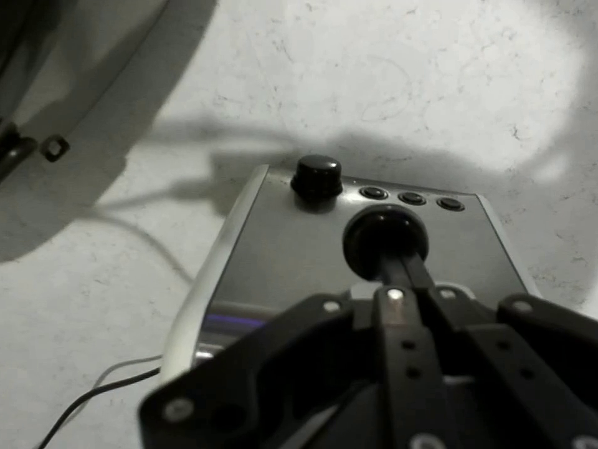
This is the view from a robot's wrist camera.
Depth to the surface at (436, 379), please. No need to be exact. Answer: 9 cm
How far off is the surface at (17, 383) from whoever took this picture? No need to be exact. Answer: 45 cm
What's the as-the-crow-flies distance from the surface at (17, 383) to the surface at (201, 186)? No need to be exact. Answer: 30 cm
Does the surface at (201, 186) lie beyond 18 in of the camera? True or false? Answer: false
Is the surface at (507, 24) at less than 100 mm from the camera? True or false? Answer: false
